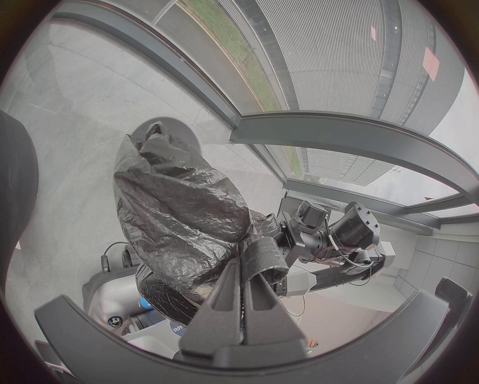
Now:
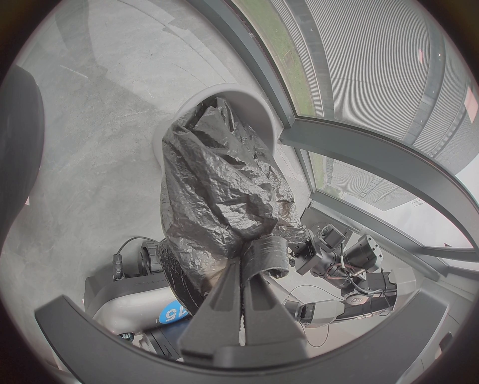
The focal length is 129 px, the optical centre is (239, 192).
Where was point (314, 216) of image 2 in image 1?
[293, 204]
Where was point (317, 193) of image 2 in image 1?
[289, 182]
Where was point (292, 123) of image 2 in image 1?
[238, 123]
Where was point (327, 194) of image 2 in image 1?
[300, 181]
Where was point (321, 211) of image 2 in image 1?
[298, 198]
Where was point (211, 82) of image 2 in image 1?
[156, 107]
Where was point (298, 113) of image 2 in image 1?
[243, 113]
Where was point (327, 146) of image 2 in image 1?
[270, 136]
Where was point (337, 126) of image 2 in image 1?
[277, 116]
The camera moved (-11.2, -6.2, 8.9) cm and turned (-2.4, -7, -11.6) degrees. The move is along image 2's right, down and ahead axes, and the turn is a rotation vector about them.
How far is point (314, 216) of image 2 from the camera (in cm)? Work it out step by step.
Match in image 1: (293, 204)
Lens distortion: too large to triangulate
Depth by eye ≈ 174.7 cm
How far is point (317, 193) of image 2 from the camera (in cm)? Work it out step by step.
Match in image 1: (289, 182)
Lens distortion: too large to triangulate
Depth by eye ≈ 163.8 cm
